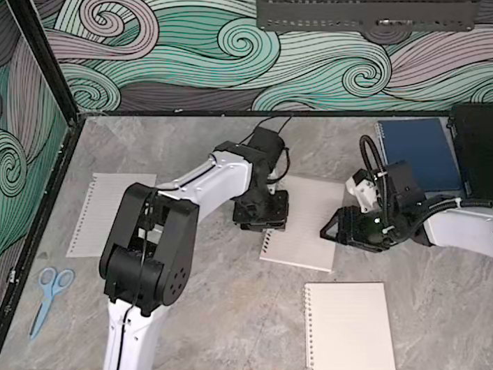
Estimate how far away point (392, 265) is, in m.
0.977
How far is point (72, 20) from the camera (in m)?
1.079
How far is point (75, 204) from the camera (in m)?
1.068
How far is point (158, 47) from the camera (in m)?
1.135
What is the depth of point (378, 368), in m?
0.842
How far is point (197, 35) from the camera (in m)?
1.119
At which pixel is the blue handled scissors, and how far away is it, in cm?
(53, 281), 94.4 cm
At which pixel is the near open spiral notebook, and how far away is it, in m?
(349, 359), 0.851 m
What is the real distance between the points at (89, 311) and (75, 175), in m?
0.332
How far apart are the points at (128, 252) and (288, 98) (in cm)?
71.5
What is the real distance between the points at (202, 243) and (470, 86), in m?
0.734
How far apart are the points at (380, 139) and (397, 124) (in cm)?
6.6
